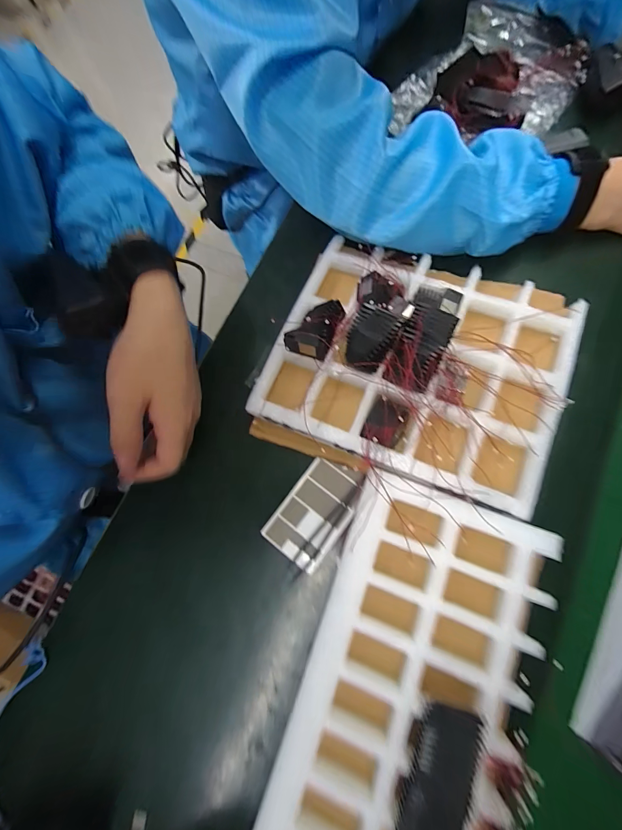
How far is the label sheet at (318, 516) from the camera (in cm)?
29.1
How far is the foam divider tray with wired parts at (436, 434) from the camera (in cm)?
29.6
